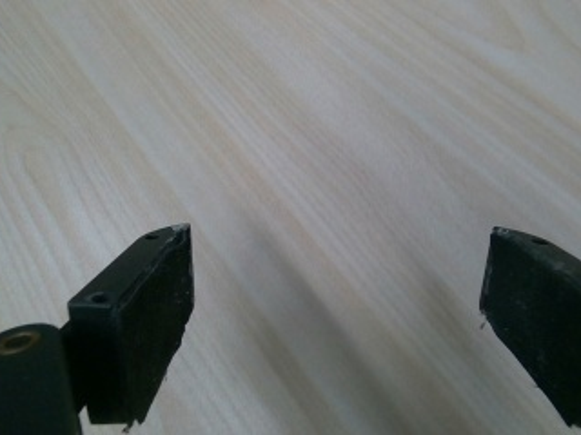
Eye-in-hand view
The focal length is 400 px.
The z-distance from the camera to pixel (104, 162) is 15.1 cm.
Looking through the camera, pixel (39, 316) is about 13.8 cm away.
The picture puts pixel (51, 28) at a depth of 17.3 cm.
